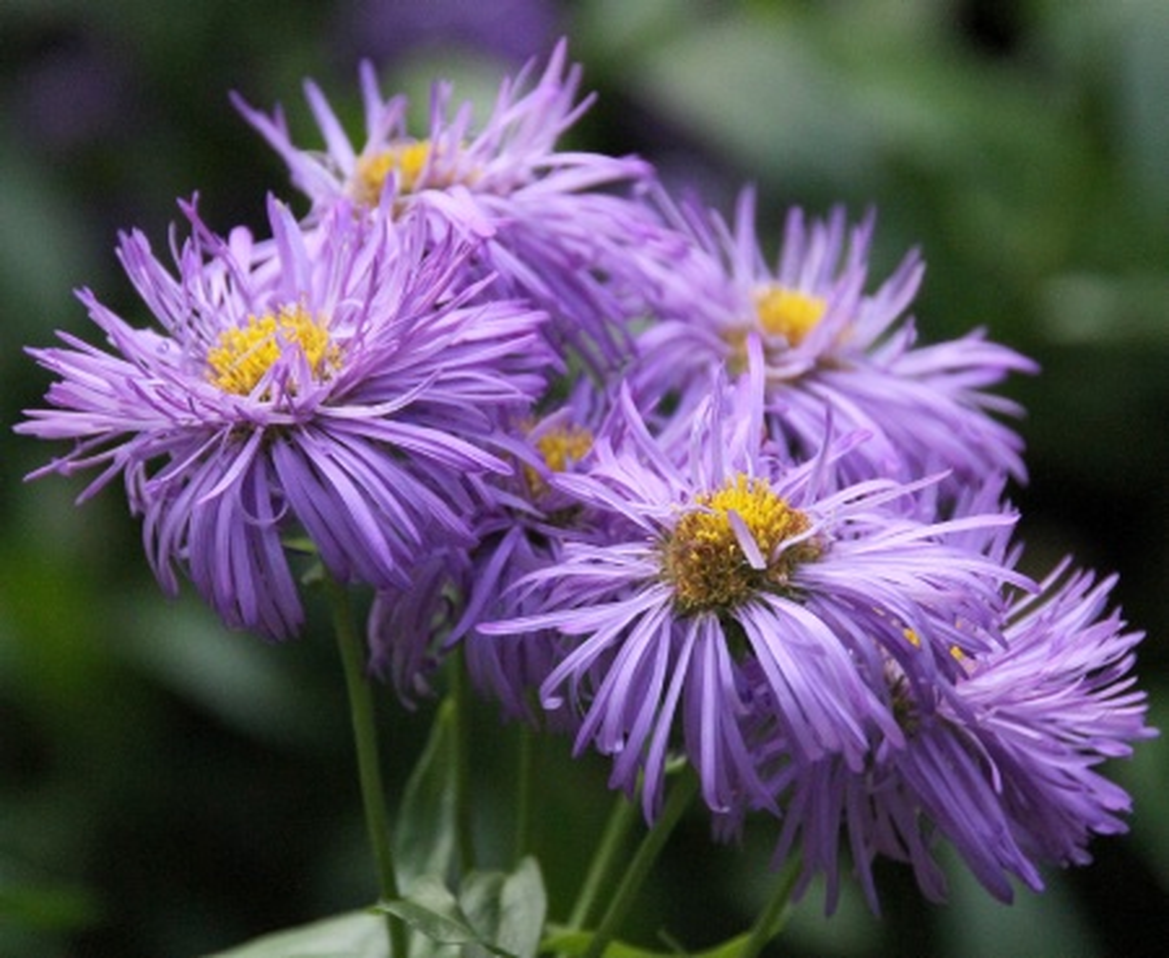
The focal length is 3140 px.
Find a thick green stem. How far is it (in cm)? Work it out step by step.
Location: (463, 764)
Edge pixels: (461, 650), (466, 873)
Apparent size = √((466 - 461)² + (873 - 650)²) = 223 px
Actual size ≈ 2.0 cm
Depth = focal length · actual size / apparent size = 3140 · 2.0 / 223 = 28.2 cm
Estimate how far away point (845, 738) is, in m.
0.239
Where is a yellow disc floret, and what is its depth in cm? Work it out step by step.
Location: (723, 554)
Edge pixels: (671, 582), (798, 510)
Apparent size = √((798 - 671)² + (582 - 510)²) = 146 px
Actual size ≈ 1.2 cm
Depth = focal length · actual size / apparent size = 3140 · 1.2 / 146 = 25.8 cm
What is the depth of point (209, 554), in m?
0.252
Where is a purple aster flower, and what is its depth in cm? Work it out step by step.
Location: (746, 601)
Edge pixels: (481, 626), (1022, 580)
Apparent size = √((1022 - 481)² + (626 - 580)²) = 543 px
Actual size ≈ 4.3 cm
Depth = focal length · actual size / apparent size = 3140 · 4.3 / 543 = 24.9 cm
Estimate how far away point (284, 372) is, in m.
0.256
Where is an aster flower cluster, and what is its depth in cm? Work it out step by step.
Location: (619, 481)
Edge pixels: (128, 240), (1133, 738)
Apparent size = √((1133 - 128)² + (738 - 240)²) = 1122 px
Actual size ≈ 9.3 cm
Depth = focal length · actual size / apparent size = 3140 · 9.3 / 1122 = 26.0 cm
